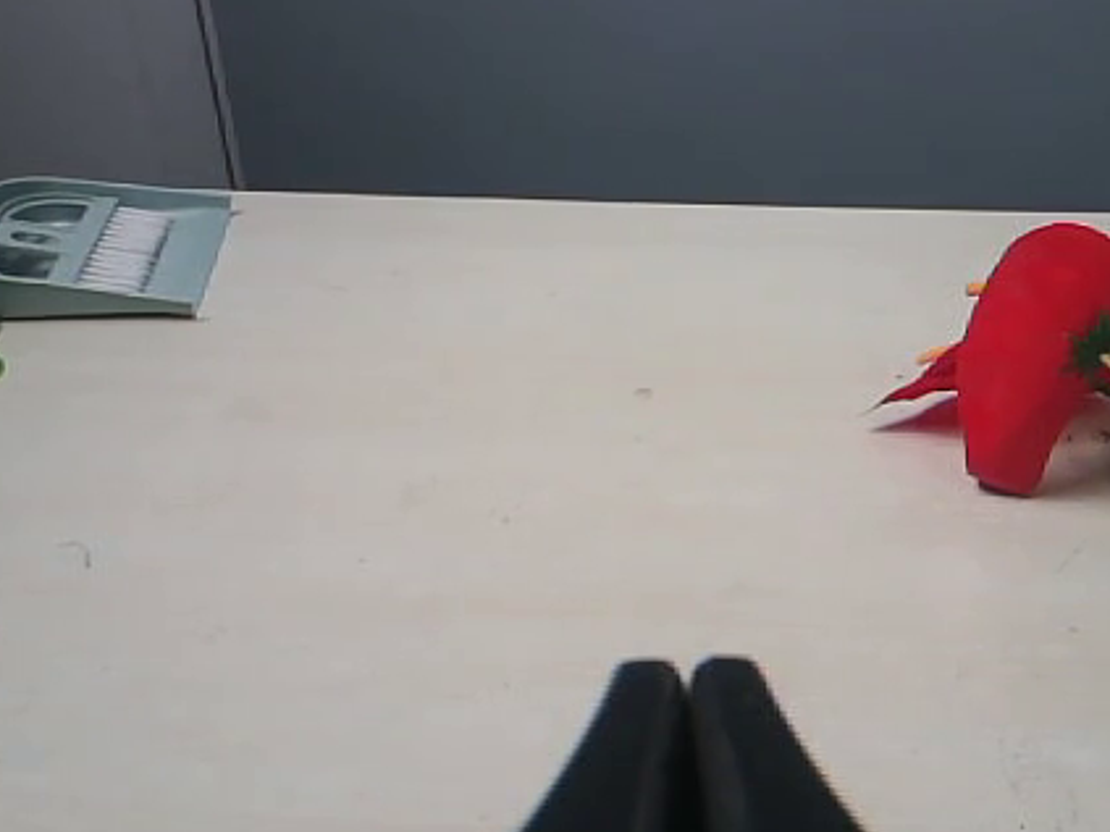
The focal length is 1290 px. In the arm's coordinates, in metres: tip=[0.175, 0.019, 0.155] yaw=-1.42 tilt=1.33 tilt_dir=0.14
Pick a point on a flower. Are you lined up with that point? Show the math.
Flower: pixel (1035, 347)
Going straight down, the gripper lands: below the picture
Offset right in the picture ≈ 0.122 m
Offset up in the picture ≈ 0.281 m
Picture right, in the arm's axes = (cos(yaw), sin(yaw)) = (cos(-1.42), sin(-1.42)) = (0.150, -0.989)
Picture up, in the arm's axes = (-sin(yaw), cos(yaw)) = (0.989, 0.150)
Move = offset right · picture right + offset up · picture up = 0.122 · (0.150, -0.989) + 0.281 · (0.989, 0.150) = (0.296, -0.079) m
Target = tip + move = (0.175, 0.019) + (0.296, -0.079) = (0.471, -0.060) m
Length of the move = √(0.296² + (-0.079)²) = 0.306 m
Lined up (within 0.02 m)? 0.306 ≥ 0.02, so no
